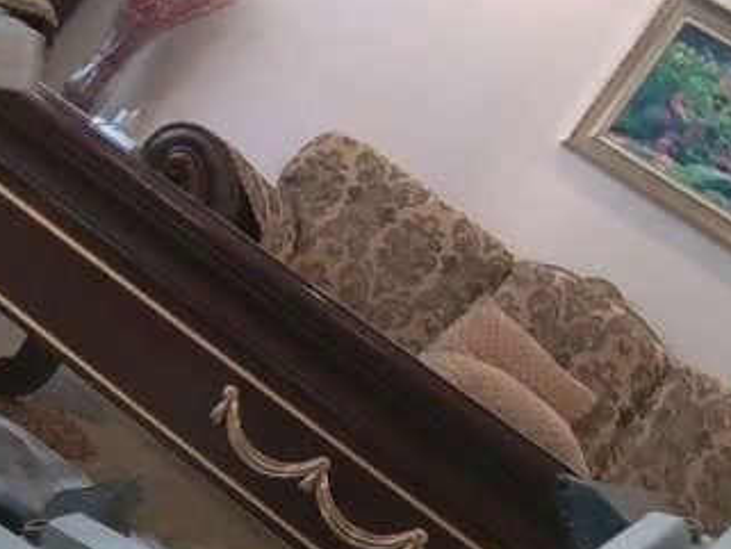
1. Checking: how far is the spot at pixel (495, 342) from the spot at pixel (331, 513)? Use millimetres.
1781 mm.
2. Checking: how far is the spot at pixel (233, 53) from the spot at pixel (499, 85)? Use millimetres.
970 mm.
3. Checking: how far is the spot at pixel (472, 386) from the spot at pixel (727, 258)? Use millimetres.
1309 mm.
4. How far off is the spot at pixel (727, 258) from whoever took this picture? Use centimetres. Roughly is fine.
292 cm.
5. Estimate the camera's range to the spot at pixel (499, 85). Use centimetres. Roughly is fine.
311 cm.
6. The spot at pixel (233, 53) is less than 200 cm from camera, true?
No.
